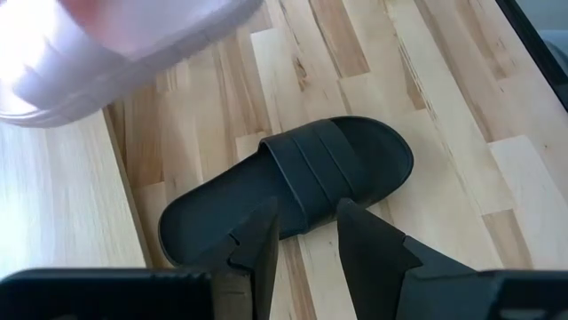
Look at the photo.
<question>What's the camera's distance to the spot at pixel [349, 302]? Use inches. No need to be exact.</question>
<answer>Somewhere near 11 in.</answer>
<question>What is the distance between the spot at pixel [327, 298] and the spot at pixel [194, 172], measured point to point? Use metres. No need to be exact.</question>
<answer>approx 0.19 m</answer>
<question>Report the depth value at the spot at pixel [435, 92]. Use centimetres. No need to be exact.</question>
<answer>The depth is 33 cm.</answer>
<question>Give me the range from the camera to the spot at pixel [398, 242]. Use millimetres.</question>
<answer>Estimated at 71 mm.</answer>
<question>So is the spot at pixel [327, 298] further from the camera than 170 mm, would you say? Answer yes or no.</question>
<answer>yes</answer>
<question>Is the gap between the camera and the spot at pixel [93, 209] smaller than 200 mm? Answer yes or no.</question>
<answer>no</answer>
